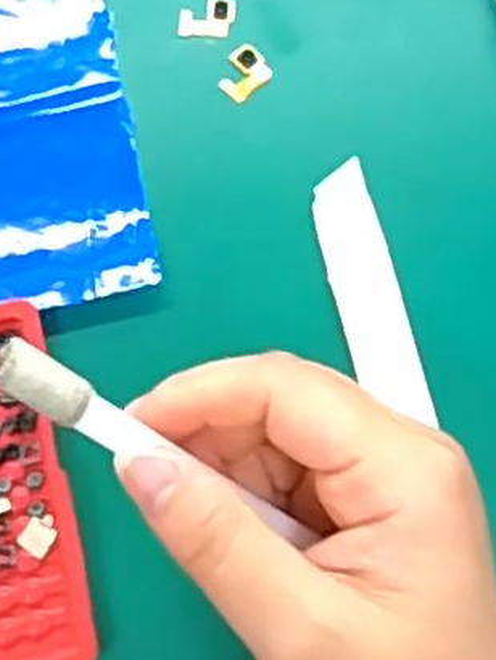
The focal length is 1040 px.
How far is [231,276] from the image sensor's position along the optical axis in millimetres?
316

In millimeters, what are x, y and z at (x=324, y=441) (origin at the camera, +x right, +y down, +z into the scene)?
(16, 24, 232)

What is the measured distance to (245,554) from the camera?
22.4cm

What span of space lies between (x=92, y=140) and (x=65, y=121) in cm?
1.2

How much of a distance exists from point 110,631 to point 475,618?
100 mm

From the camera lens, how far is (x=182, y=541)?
0.736ft

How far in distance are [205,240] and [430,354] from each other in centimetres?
7.5

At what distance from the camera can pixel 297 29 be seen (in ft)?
1.109

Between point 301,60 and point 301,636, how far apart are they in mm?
187

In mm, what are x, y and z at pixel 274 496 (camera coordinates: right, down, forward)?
(6, 40, 265)

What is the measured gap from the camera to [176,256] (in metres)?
0.316

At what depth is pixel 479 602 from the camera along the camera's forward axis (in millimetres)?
236

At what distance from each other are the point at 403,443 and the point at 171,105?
150mm

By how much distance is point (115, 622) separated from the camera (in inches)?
11.29

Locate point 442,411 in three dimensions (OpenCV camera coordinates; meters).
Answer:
(0.056, 0.022, 0.306)

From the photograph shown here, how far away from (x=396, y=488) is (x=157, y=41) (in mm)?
178

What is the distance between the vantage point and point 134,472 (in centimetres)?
22.8

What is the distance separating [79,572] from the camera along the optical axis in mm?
282
